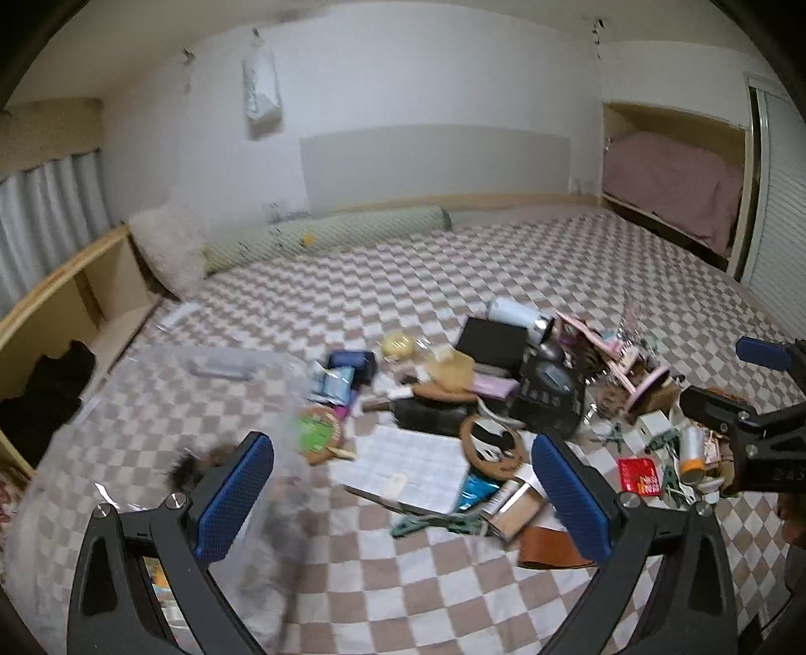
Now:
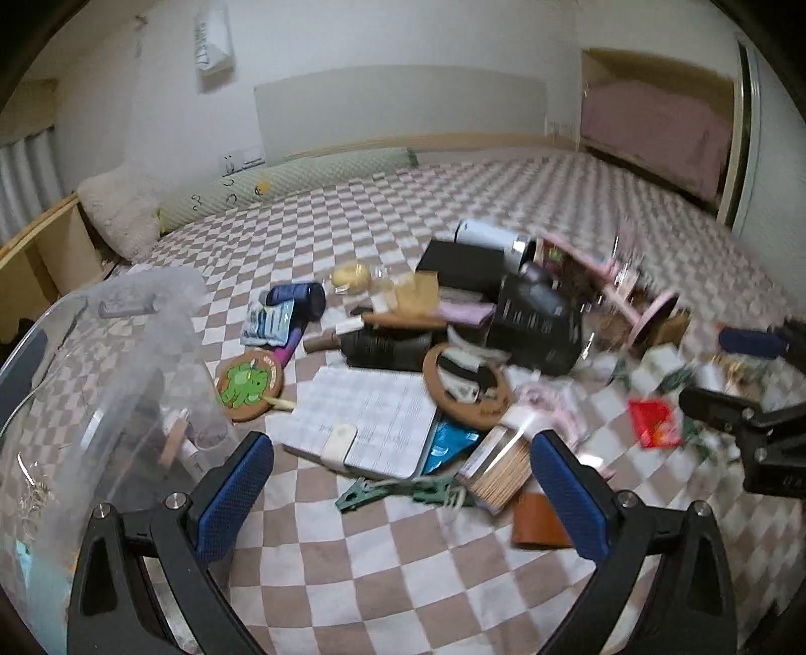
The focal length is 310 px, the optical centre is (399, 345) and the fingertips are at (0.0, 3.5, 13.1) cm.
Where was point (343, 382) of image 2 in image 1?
[397, 440]
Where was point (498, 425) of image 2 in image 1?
[513, 478]
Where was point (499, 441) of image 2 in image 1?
[513, 489]
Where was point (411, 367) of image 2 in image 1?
[450, 431]
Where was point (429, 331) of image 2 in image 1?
[464, 403]
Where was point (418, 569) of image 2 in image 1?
[450, 579]
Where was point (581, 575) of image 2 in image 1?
[571, 587]
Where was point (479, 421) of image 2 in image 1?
[500, 475]
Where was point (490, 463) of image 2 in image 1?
[506, 505]
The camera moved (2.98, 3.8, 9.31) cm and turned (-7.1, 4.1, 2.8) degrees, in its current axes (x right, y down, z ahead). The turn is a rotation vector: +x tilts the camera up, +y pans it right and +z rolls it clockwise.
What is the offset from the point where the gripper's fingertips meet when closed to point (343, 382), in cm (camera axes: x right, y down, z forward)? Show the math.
Same point in image 1: (397, 440)
Lens distortion: small
With the camera's turn undone = (397, 440) rotated by (7.1, -4.1, -2.8) degrees = (379, 400)
Parallax in x = 379 - 343 = 36 px
Pixels from centre = 379 - 399 = -20 px
Depth = (focal length * move right - pixels from centre * move ahead) / parallax = (310 * 2.98 - (-20) * 9.31) / 36 = (923.8 - (-186.2)) / 36 = 1110 / 36 = 30.8 cm
Right of the camera = (x - centre x) * depth / focal length = (343 - 399) * 30.8 / 310 = -5.6 cm
Down from the camera = (y - centre y) * depth / focal length = (382 - 345) * 30.8 / 310 = 3.7 cm
Offset = (right, down, depth) - fingertips = (-5.6, 3.7, 30.8) - (0.0, 3.5, 13.1) = (-5.6, 0.2, 17.7) cm
Would closing now pinch that exact spot? no
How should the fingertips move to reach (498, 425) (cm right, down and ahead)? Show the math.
Same point in image 1: (513, 478)
Lens distortion: too large to triangulate
Depth by eye ~ 22.8 cm
Right of the camera ~ 7.7 cm
Down from the camera ~ 6.3 cm
Offset = (right, down, depth) - fingertips = (7.7, 6.3, 22.8) - (0.0, 3.5, 13.1) = (7.7, 2.8, 9.7) cm
Would closing now pinch that exact spot? no
